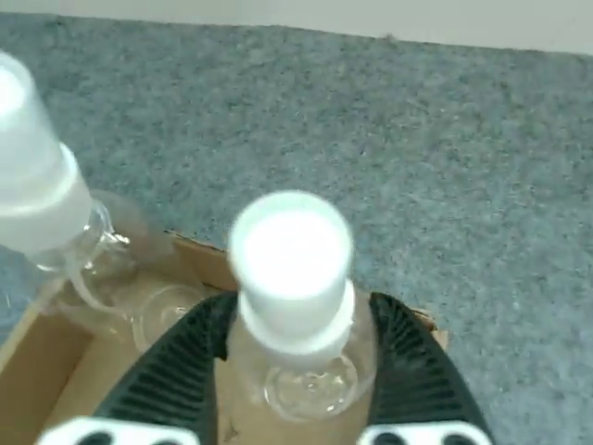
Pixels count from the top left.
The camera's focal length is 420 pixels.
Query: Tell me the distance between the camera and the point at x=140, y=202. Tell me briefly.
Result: Roughly 22.8 cm.
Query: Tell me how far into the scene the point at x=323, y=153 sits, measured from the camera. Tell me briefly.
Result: Looks like 24.0 cm.
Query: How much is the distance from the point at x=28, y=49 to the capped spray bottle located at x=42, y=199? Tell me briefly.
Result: Somewhere around 27.1 cm.
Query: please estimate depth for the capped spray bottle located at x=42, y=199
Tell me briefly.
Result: Roughly 8.5 cm.
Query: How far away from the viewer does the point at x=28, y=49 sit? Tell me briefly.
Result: It's 28.7 cm away.
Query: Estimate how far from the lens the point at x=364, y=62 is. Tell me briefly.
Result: The camera is 27.2 cm from the point at x=364, y=62.
